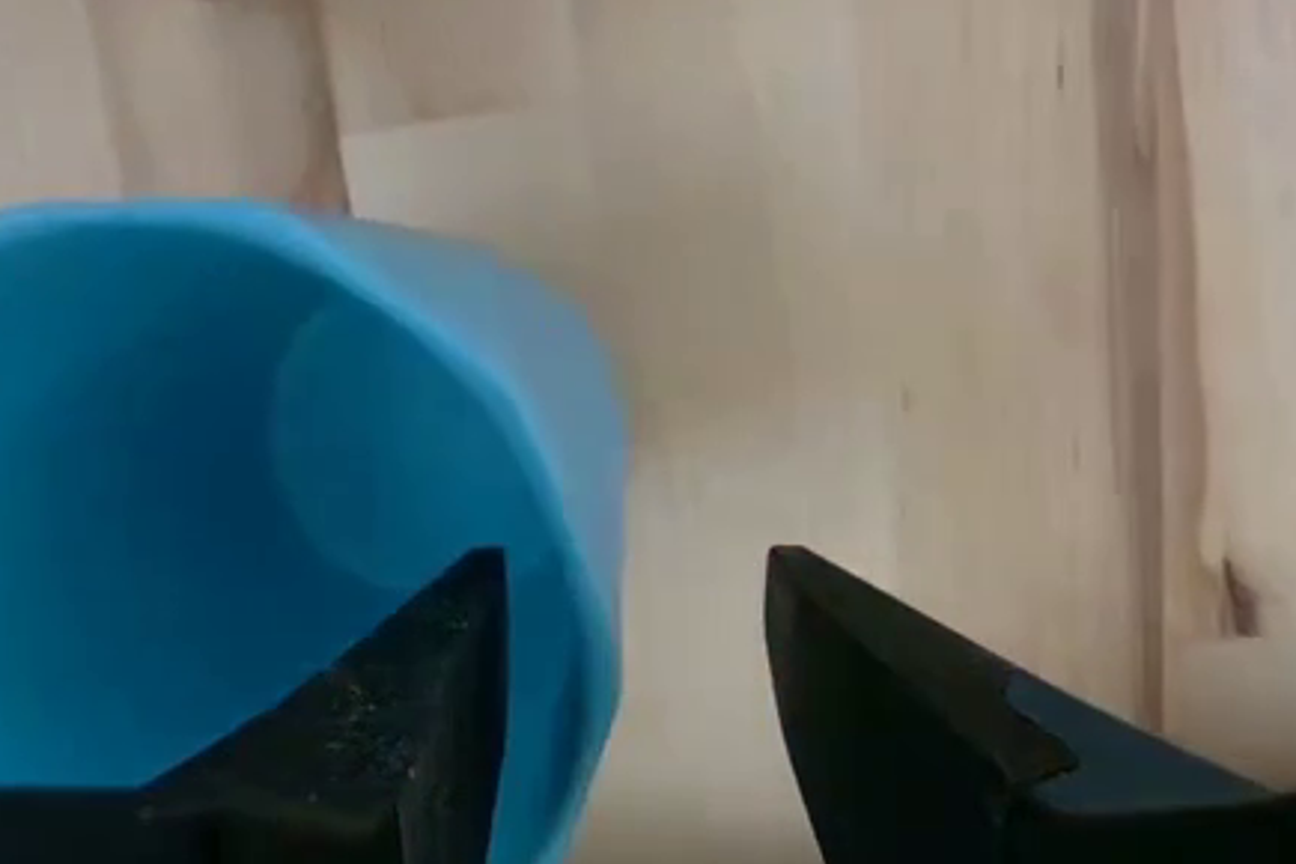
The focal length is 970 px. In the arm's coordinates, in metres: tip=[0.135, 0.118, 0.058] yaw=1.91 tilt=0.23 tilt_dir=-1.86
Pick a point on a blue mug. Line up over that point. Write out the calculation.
Blue mug: at (308, 409)
Spot straight below the gripper: (692, 429)
Gap right in the picture ≈ -0.071 m
Gap up in the picture ≈ 0.003 m
Picture right, in the arm's axes = (cos(yaw), sin(yaw)) = (cos(1.91), sin(1.91)) = (-0.333, 0.943)
Picture up, in the arm's axes = (-sin(yaw), cos(yaw)) = (-0.943, -0.333)
Move = gap right * picture right + gap up * picture up = -0.071 * (-0.333, 0.943) + 0.003 * (-0.943, -0.333) = (0.021, -0.068) m
Goal = tip + move = (0.135, 0.118) + (0.021, -0.068) = (0.156, 0.050) m
Length of the move = sqrt(0.021^2 + (-0.068)^2) = 0.071 m
Lined up to begin with (within 0.02 m)? 0.071 >= 0.02, so no
